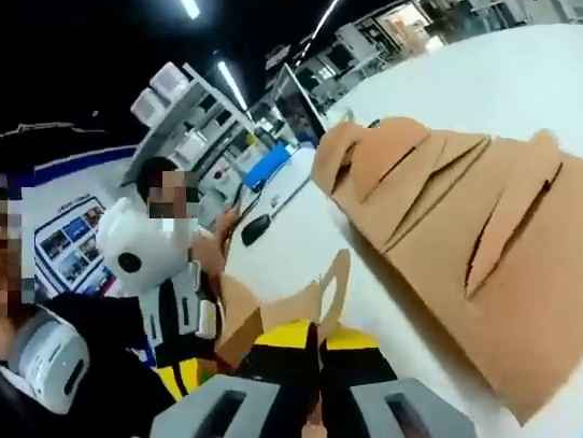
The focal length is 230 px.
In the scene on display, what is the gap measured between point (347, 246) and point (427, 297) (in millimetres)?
198

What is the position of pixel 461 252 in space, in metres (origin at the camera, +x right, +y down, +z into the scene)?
(0.060, 0.012, 0.064)

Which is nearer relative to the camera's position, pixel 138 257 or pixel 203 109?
pixel 138 257

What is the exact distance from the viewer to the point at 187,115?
228.6 cm

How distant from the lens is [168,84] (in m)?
1.761

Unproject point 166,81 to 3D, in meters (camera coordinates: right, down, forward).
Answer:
(-1.325, -1.376, 1.743)

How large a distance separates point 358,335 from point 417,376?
0.072 meters

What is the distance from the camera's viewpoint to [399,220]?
0.102 metres

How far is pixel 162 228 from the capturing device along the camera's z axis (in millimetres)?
174

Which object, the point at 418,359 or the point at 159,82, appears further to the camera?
the point at 159,82

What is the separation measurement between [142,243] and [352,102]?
0.993 meters

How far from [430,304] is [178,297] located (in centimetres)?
18.9

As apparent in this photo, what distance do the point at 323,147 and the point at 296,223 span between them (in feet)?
0.708

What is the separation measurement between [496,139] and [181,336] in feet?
0.830

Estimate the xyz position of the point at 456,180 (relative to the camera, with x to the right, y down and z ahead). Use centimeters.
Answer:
(7.6, -1.8, 8.5)

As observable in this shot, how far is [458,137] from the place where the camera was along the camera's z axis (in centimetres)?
10.0

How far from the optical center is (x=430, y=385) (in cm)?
9.3

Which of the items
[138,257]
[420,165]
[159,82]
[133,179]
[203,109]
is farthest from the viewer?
[203,109]

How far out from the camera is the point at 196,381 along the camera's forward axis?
124mm

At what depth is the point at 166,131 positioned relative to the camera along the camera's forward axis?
6.975 feet

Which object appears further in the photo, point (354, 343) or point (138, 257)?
point (138, 257)

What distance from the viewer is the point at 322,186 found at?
21.7 cm

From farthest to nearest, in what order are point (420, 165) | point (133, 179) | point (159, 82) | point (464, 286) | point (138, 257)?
point (133, 179) > point (159, 82) > point (138, 257) > point (420, 165) > point (464, 286)
